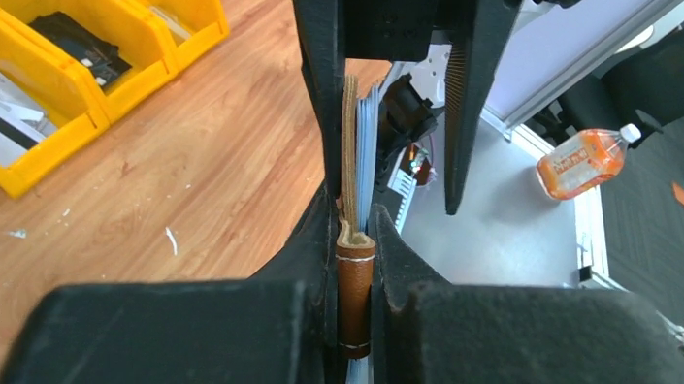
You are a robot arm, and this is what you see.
**How wide should I open the fingers to get around the orange drink bottle (cm)?**
10.4 cm

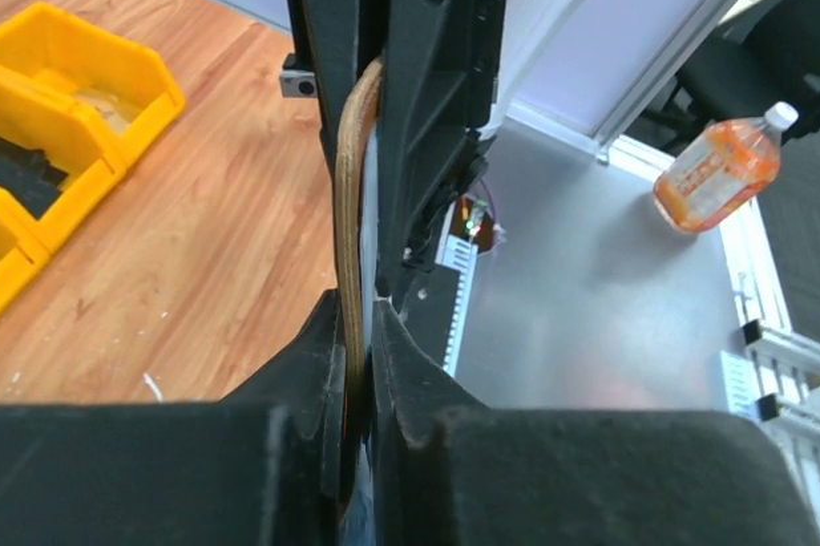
**How wide should I open the fingers to get around the orange bottle (cm)?**
10.5 cm

